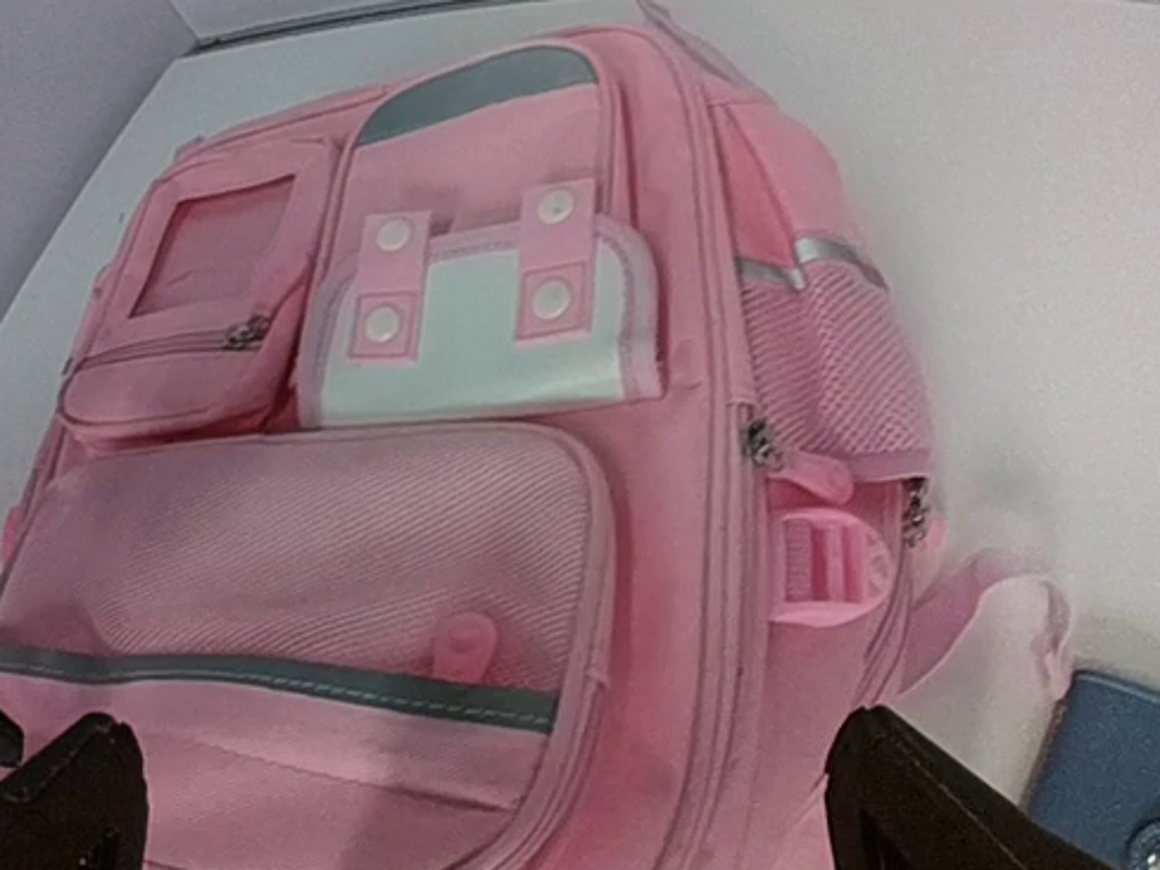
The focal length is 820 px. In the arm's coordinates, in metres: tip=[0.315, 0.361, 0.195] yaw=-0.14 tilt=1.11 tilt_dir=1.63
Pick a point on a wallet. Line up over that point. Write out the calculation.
Wallet: pixel (1142, 773)
Going straight down, the gripper lands at: (654, 799)
Gap right in the image ≈ 0.147 m
Gap up in the image ≈ -0.019 m (measured in the arm's xy plane; from this camera angle, the point appears above the landing spot)
Image right, in the arm's axes = (cos(yaw), sin(yaw)) = (cos(-0.14), sin(-0.14)) = (0.990, -0.140)
Image up, in the arm's axes = (-sin(yaw), cos(yaw)) = (0.140, 0.990)
Move = gap right · image right + gap up · image up = 0.147 · (0.990, -0.140) + (-0.019) · (0.140, 0.990) = (0.143, -0.039) m
Target = tip + move = (0.315, 0.361) + (0.143, -0.039) = (0.458, 0.322) m
Length of the move = √(0.143² + (-0.039)²) = 0.148 m
Lined up before moving (within 0.02 m)? 0.148 ≥ 0.02, so no
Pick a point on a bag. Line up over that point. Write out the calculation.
Bag: pixel (476, 519)
Going straight down, the gripper lands at: (654, 799)
Gap right in the image ≈ -0.040 m
Gap up in the image ≈ 0.075 m
Image right, in the arm's axes = (cos(yaw), sin(yaw)) = (cos(-0.14), sin(-0.14)) = (0.990, -0.140)
Image up, in the arm's axes = (-sin(yaw), cos(yaw)) = (0.140, 0.990)
Move = gap right · image right + gap up · image up = -0.040 · (0.990, -0.140) + 0.075 · (0.140, 0.990) = (-0.029, 0.080) m
Target = tip + move = (0.315, 0.361) + (-0.029, 0.080) = (0.286, 0.441) m
Length of the move = √((-0.029)² + 0.080²) = 0.085 m
Lined up before moving (within 0.02 m)? 0.085 ≥ 0.02, so no
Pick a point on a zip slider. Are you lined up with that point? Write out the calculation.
Zip slider: pixel (821, 476)
Going straight down, the gripper lands at: (654, 799)
Gap right in the image ≈ 0.051 m
Gap up in the image ≈ 0.090 m
Image right, in the arm's axes = (cos(yaw), sin(yaw)) = (cos(-0.14), sin(-0.14)) = (0.990, -0.140)
Image up, in the arm's axes = (-sin(yaw), cos(yaw)) = (0.140, 0.990)
Move = gap right · image right + gap up · image up = 0.051 · (0.990, -0.140) + 0.090 · (0.140, 0.990) = (0.063, 0.082) m
Target = tip + move = (0.315, 0.361) + (0.063, 0.082) = (0.378, 0.443) m
Length of the move = √(0.063² + 0.082²) = 0.103 m
Lined up (within 0.02 m)? 0.103 ≥ 0.02, so no
